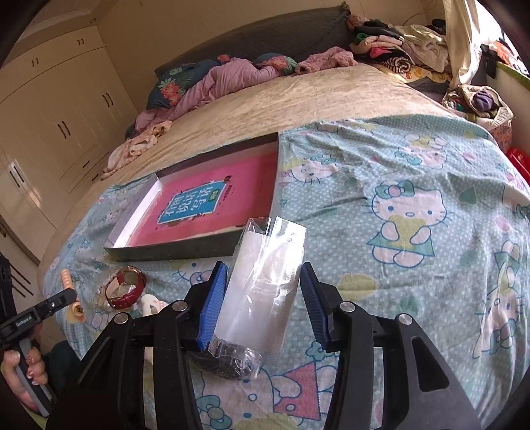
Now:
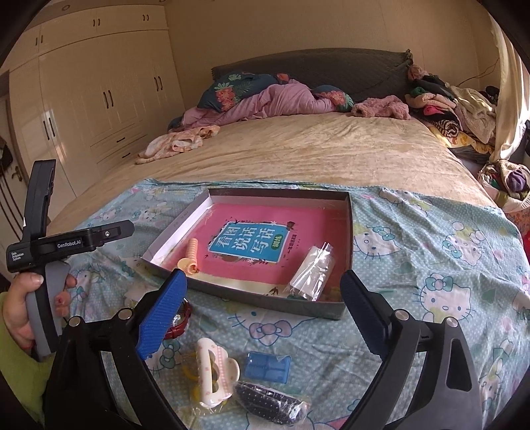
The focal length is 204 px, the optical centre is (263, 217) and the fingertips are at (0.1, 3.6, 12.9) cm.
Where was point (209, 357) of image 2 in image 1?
[151, 311]
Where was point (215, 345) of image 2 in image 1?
[157, 300]
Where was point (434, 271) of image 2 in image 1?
[386, 179]
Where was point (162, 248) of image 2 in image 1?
[122, 235]
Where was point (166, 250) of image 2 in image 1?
[126, 236]
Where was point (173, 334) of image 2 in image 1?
[127, 301]
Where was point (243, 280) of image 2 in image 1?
[184, 237]
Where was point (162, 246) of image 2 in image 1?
[121, 234]
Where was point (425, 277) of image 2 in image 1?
[374, 186]
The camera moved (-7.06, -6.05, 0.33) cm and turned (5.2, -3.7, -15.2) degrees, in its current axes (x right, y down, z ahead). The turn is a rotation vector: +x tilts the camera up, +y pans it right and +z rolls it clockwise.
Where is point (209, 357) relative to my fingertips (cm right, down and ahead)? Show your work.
Match in image 1: (151, 311)
Lens distortion: too large to triangulate
Depth ≈ 16.0 cm
Right of the camera ≈ -5.3 cm
Down from the camera ≈ 13.7 cm
From the fingertips = (right, down, depth) − fingertips = (-5.3, 13.7, 16.0) − (0.1, 3.6, 12.9) = (-5.4, 10.1, 3.1) cm
If I closed now, would that point be between the fingertips? no
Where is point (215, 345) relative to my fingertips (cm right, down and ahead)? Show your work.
Match in image 1: (157, 300)
Lens distortion: too large to triangulate
Depth ≈ 17.6 cm
Right of the camera ≈ -4.9 cm
Down from the camera ≈ 13.3 cm
From the fingertips = (right, down, depth) − fingertips = (-4.9, 13.3, 17.6) − (0.1, 3.6, 12.9) = (-5.0, 9.7, 4.7) cm
If I closed now, would that point be between the fingertips? no
